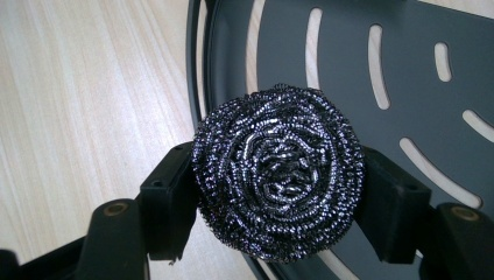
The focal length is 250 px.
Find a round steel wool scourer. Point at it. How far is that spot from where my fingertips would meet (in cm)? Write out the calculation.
Where the fingertips would meet: pixel (266, 154), depth ≈ 11.2 cm
Round steel wool scourer: pixel (279, 153), depth ≈ 6.4 cm
Forward = object depth - fingertip depth = 6.4 - 11.2 = -4.8 cm
Right of the fingertips ≈ -0.1 cm
Down from the fingertips ≈ -0.3 cm
Distance = √(forward² + right² + down²) = √((-4.8)² + (-0.1)² + (-0.3)²) = 4.8 cm
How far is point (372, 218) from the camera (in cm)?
7.5
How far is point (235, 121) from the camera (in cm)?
6.8
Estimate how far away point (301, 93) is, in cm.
6.9
